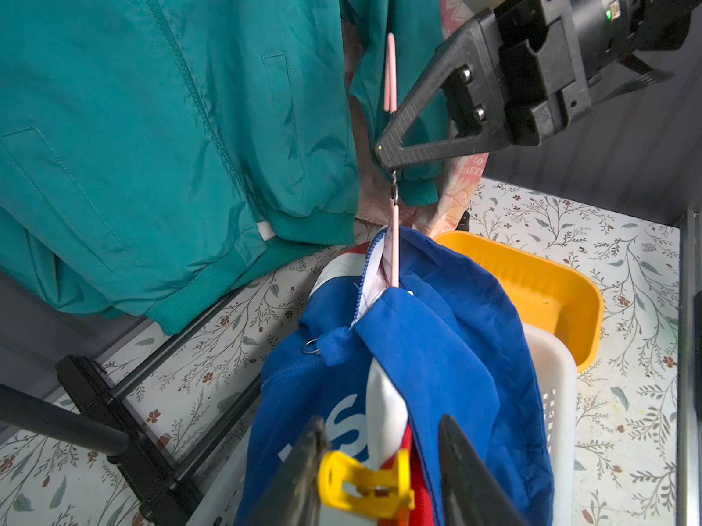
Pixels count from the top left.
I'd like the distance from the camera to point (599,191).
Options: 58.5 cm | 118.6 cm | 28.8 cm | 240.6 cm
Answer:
58.5 cm
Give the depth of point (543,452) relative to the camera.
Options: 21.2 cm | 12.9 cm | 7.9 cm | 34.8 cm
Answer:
21.2 cm
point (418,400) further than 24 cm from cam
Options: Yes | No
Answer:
No
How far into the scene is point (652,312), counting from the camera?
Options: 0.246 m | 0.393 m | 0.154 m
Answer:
0.393 m
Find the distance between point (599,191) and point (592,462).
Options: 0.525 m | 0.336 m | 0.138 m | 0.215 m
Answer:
0.525 m
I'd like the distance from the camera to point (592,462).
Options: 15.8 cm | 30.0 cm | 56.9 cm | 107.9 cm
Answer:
30.0 cm
